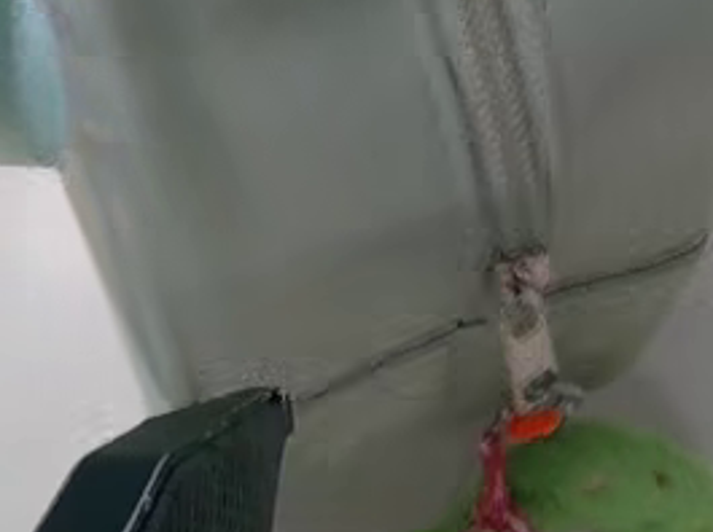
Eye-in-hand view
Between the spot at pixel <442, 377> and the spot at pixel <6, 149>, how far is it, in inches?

Estimated: 3.3 in.

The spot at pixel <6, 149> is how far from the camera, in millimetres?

Its depth is about 192 mm.

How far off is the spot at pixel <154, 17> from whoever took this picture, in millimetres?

139 mm from the camera.

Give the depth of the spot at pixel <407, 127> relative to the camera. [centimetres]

About 14.6 cm from the camera.

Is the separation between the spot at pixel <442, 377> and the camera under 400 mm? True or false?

True.

